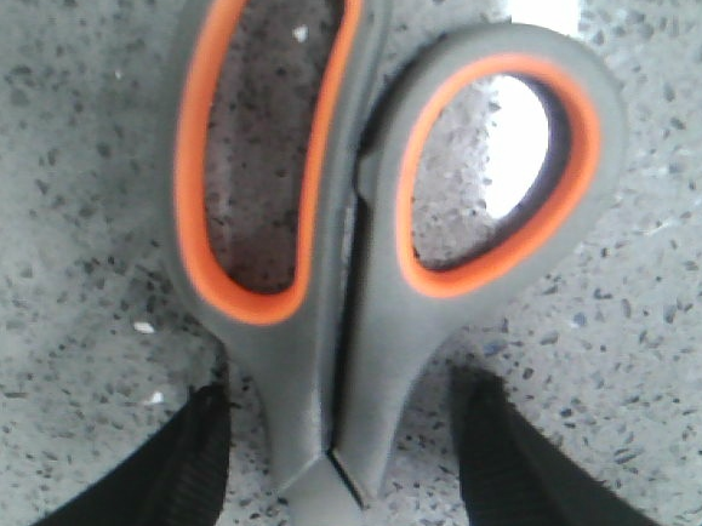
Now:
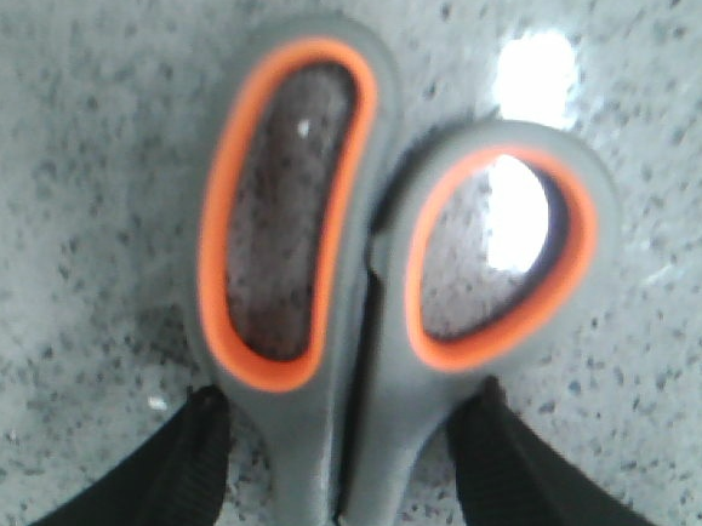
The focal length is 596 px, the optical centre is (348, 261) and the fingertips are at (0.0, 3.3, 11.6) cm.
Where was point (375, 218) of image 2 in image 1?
[363, 136]
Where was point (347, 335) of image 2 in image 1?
[335, 261]
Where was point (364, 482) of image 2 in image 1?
[357, 414]
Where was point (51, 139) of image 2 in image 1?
[26, 41]
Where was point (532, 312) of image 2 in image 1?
[539, 235]
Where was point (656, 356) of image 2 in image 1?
[667, 288]
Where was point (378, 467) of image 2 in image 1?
[371, 398]
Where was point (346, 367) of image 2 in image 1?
[334, 297]
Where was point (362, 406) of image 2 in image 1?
[352, 336]
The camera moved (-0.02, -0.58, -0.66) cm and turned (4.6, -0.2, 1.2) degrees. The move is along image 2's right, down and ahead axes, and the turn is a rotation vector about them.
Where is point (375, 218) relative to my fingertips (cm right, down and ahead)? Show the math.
Match in image 1: (363, 136)
Lens distortion: small
Corrected for the turn = (363, 136) rotated by (-4.6, 0.2, -1.2) degrees = (363, 185)
Shift in y = 185 - 218 = -33 px
Pixels from centre = 185 - 261 = -76 px
Depth = (focal length · move down - pixels from centre · move ahead) / shift = (596 · (-0.58) - (-76) · (-0.66)) / (-33) = (-345.68 - 50.16) / (-33) = -395.84 / (-33) = 12.0 cm
Right of the camera = (x - centre x) · depth / focal length = (375 - 348) · 12.0 / 596 = 0.5 cm
Down from the camera = (y - centre y) · depth / focal length = (218 - 261) · 12.0 / 596 = -0.9 cm
Offset = (right, down, depth) - fingertips = (0.5, -0.9, 12.0) - (0.0, 3.3, 11.6) = (0.5, -4.2, 0.4) cm
Between the fingers? no
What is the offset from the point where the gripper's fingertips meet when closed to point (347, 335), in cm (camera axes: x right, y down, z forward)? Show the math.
Match in image 1: (335, 261)
Lens distortion: small
Corrected for the turn = (335, 261) rotated by (-4.6, 0.2, -1.2) degrees = (338, 309)
Shift in y = 309 - 335 = -26 px
Pixels from centre = 309 - 261 = 48 px
Depth = (focal length · move down - pixels from centre · move ahead) / shift = (596 · (-0.58) - 48 · (-0.66)) / (-26) = (-345.68 - (-31.68)) / (-26) = -314 / (-26) = 12.1 cm
Right of the camera = (x - centre x) · depth / focal length = (347 - 348) · 12.1 / 596 = 0.0 cm
Down from the camera = (y - centre y) · depth / focal length = (335 - 261) · 12.1 / 596 = 1.5 cm
Offset = (right, down, depth) - fingertips = (0.0, 1.5, 12.1) - (0.0, 3.3, 11.6) = (0.0, -1.8, 0.5) cm
Between the fingers? maybe
